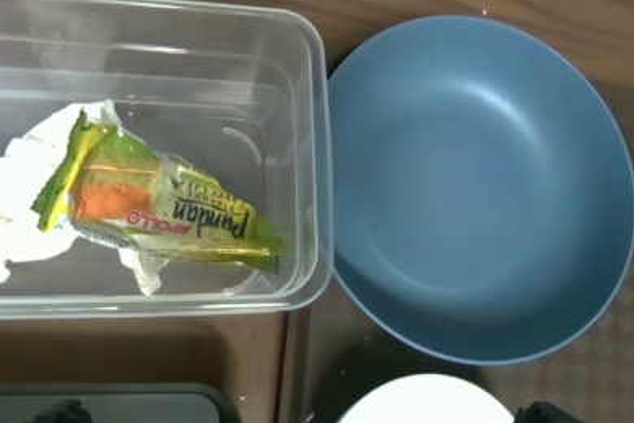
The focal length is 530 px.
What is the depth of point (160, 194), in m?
0.27
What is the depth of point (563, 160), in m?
0.34
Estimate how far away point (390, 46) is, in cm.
32.1
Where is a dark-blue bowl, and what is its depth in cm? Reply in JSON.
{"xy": [485, 176], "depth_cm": 35.1}
